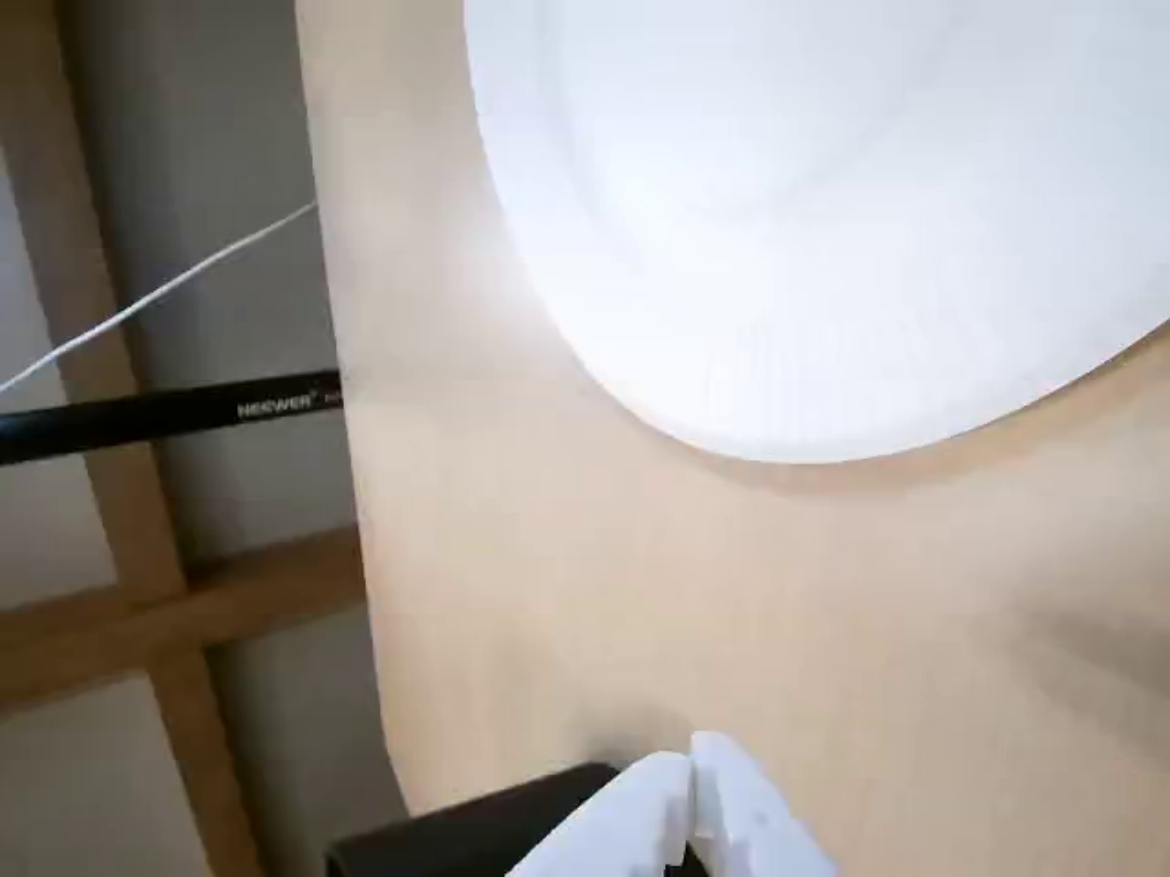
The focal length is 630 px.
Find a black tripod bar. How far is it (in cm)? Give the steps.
Pixel: (167, 419)
Opposite edges: (165, 392), (172, 435)
Size in pixels = sqrt((172 - 165)**2 + (435 - 392)**2) = 44 px
True size ~ 2.6 cm
Distance from the camera = focal length * true size / size in pixels = 630 * 2.6 / 44 = 37.2 cm
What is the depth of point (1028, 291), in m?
0.090
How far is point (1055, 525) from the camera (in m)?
0.099
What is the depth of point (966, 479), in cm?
10.8
